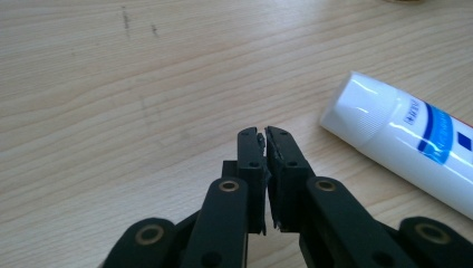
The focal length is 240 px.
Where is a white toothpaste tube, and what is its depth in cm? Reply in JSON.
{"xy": [407, 139], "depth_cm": 11.7}
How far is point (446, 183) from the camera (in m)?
0.117
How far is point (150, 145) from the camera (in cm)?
14.8
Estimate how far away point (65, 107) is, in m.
0.160
